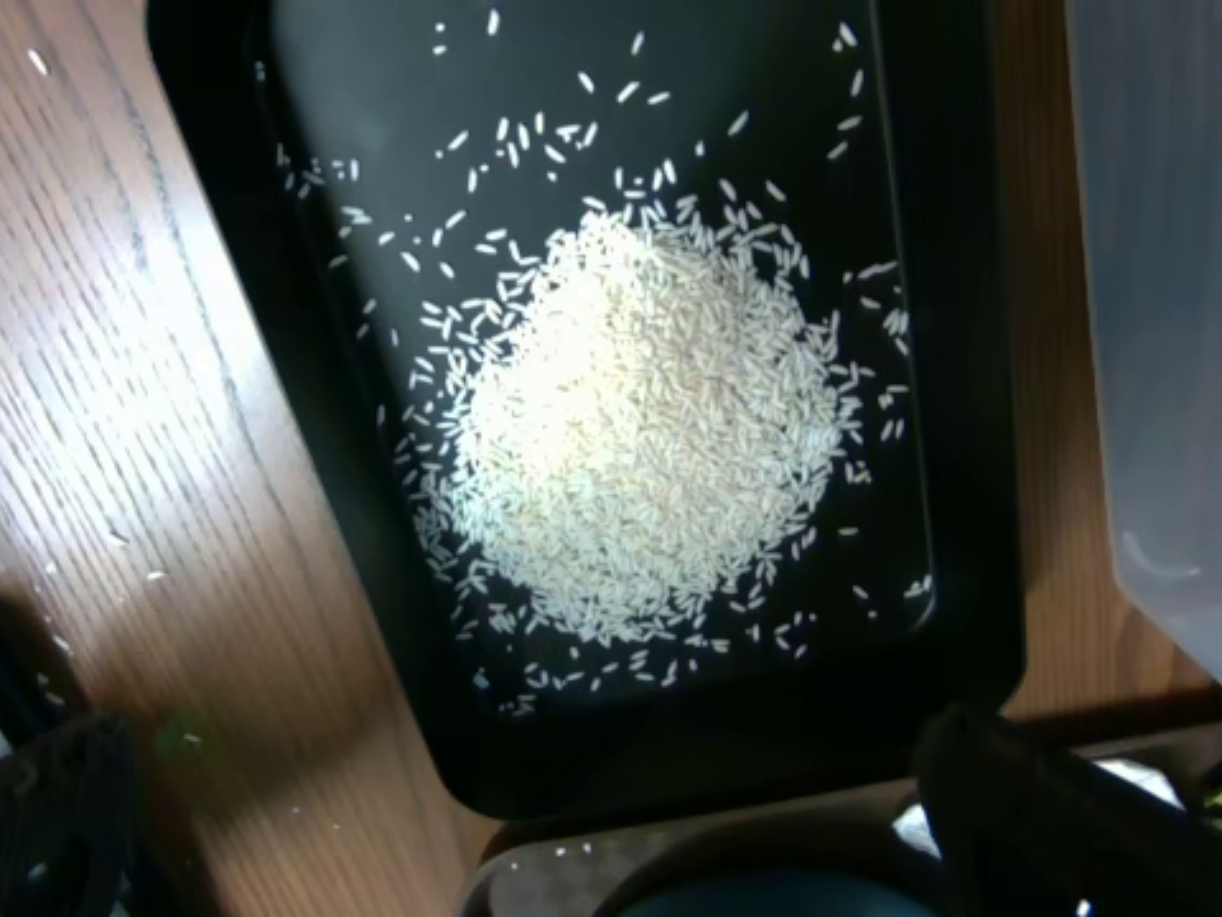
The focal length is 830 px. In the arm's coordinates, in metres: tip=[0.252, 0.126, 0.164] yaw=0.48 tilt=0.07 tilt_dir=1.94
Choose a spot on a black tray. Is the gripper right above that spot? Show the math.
Black tray: at (627, 750)
Going straight down, the gripper lands at: (516, 360)
Offset right in the image ≈ 0.042 m
Offset up in the image ≈ -0.146 m
Image right, in the arm's axes = (cos(yaw), sin(yaw)) = (cos(0.48), sin(0.48)) = (0.887, 0.462)
Image up, in the arm's axes = (-sin(yaw), cos(yaw)) = (-0.462, 0.887)
Move = offset right · image right + offset up · image up = 0.042 · (0.887, 0.462) + (-0.146) · (-0.462, 0.887) = (0.105, -0.110) m
Target = tip + move = (0.252, 0.126) + (0.105, -0.110) = (0.357, 0.016) m
Length of the move = √(0.105² + (-0.110)²) = 0.152 m
Lined up (within 0.02 m)? 0.152 ≥ 0.02, so no
